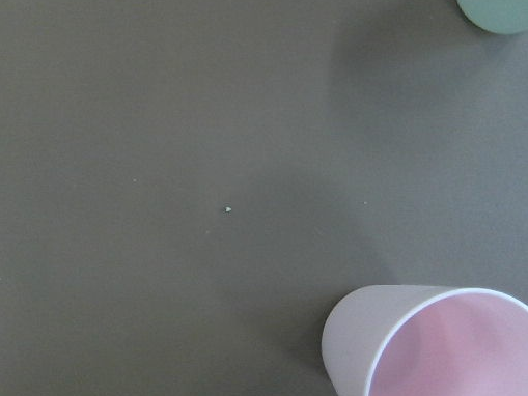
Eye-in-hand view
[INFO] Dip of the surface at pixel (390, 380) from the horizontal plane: 23°
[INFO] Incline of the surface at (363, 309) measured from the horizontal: 87°
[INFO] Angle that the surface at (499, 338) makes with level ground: 75°
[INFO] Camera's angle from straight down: 10°
